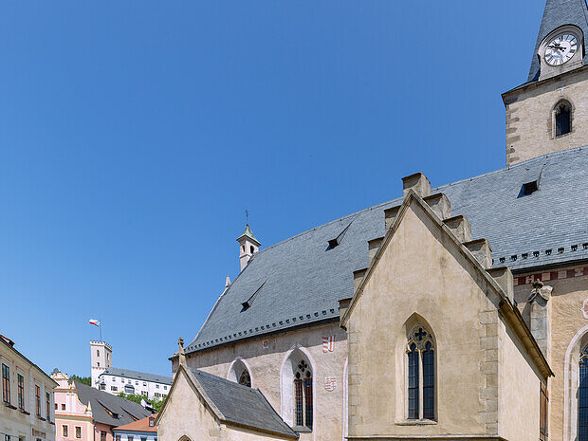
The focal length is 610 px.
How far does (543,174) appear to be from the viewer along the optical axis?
1127 inches

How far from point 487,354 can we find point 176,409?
660 inches

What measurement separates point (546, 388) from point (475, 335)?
8.22m

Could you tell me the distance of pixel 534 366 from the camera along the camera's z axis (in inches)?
818

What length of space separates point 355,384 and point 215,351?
1907 cm

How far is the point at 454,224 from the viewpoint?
17.9 m

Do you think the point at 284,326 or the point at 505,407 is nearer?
the point at 505,407

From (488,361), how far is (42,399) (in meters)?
31.5

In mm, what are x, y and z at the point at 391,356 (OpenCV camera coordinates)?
(2960, 4094, 18304)

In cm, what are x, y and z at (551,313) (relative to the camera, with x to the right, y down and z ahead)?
(1024, 369, 2367)

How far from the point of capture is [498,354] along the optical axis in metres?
16.5

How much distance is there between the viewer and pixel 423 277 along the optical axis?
59.8 ft

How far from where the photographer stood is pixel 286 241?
136ft

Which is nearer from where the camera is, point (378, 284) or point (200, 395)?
point (378, 284)

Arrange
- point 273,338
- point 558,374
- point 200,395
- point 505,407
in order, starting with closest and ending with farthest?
point 505,407, point 558,374, point 200,395, point 273,338

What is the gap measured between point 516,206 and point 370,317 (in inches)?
496

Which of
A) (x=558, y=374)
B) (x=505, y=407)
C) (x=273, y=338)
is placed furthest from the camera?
(x=273, y=338)

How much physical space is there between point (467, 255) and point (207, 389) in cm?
1528

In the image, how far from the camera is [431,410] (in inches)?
691

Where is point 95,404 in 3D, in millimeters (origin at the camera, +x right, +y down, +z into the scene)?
(-23649, 22091, 75072)

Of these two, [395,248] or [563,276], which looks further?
[563,276]

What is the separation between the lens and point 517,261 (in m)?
25.1

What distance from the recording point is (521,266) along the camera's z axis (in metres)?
24.8
